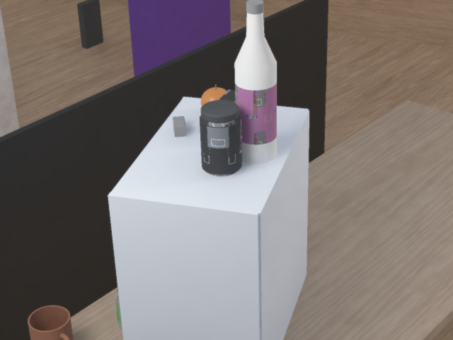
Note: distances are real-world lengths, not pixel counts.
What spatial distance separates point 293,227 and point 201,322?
30.0cm

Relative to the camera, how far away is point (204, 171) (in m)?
1.69

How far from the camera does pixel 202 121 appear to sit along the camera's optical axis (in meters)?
1.64

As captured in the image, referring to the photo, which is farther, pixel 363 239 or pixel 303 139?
pixel 363 239

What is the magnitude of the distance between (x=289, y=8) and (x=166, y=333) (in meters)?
1.39

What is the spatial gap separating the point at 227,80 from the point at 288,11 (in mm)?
319

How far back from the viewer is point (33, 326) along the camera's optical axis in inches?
73.61

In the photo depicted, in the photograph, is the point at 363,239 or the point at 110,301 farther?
the point at 363,239

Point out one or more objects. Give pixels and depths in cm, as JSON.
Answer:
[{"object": "jar", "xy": [221, 137], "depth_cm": 162.9}, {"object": "block", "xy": [179, 126], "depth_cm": 180.4}]

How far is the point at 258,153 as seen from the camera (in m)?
1.70

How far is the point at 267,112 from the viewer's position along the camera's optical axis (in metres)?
1.67

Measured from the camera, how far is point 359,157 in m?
2.59

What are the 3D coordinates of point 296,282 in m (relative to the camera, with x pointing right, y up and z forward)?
(0.151, -0.243, 1.985)

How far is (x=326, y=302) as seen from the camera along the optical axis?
202.0 cm

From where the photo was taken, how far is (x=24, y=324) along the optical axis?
2.35m

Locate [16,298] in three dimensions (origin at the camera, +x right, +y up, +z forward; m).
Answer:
(-0.528, -0.323, 2.304)

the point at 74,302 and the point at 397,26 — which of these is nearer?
the point at 74,302

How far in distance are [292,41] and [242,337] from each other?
55.10 inches
